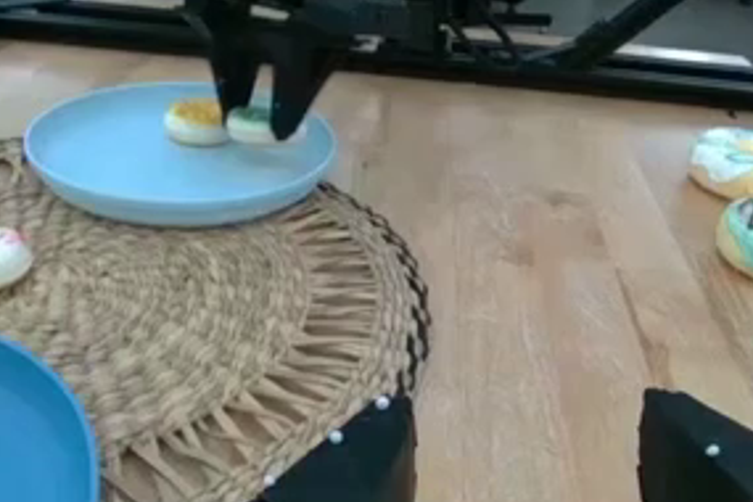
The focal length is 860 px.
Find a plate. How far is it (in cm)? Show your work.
Pixel: (136, 178)
Edges: (27, 154), (334, 154)
Apparent size = 334 - 27 = 307 px
True size: about 17.8 cm
Distance = focal length * true size / apparent size = 860 * 17.8 / 307 = 49.9 cm
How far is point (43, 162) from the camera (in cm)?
49.3
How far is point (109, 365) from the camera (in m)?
0.370
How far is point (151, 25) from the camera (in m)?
0.739
